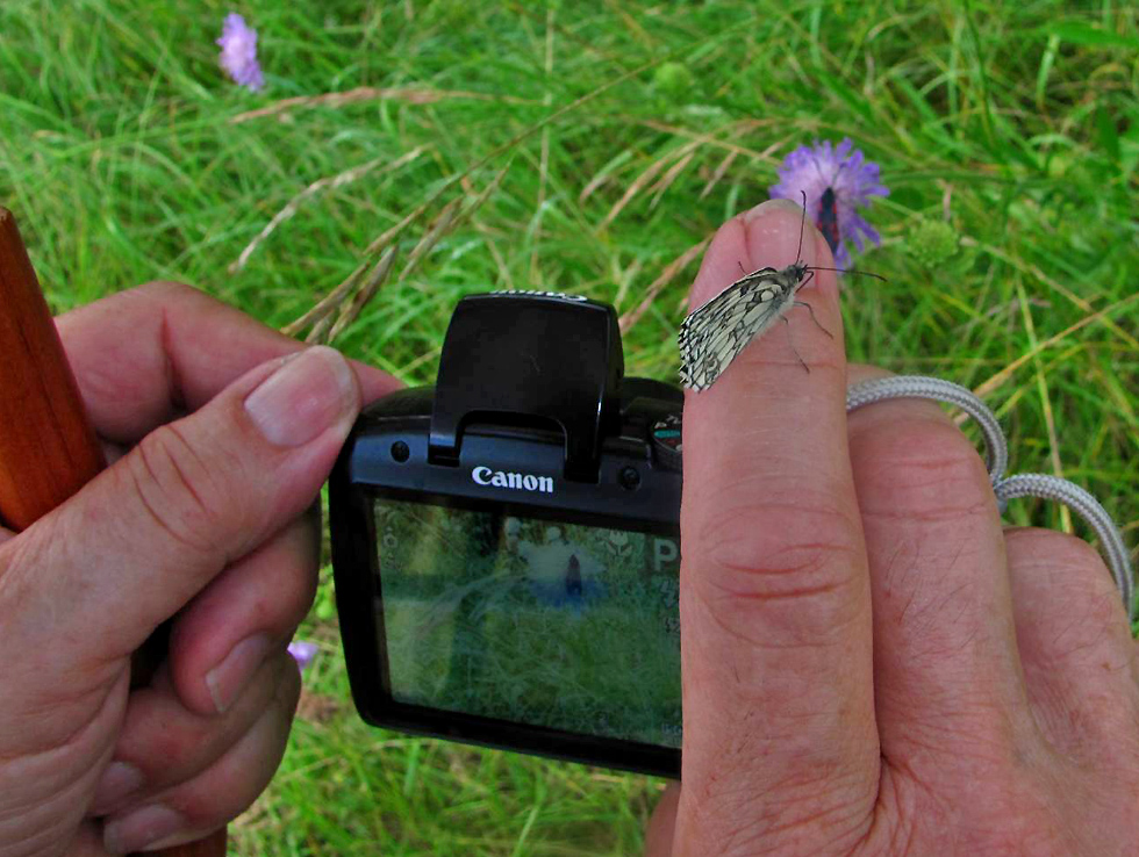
What would a ruler say the purple flower at (842, 186) is, lengthwise (meters)? Return JSON. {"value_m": 0.026}
Determine whether the purple flower at (842, 186) or the butterfly at (742, 318) is closer to the camera. Return JSON. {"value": "butterfly"}
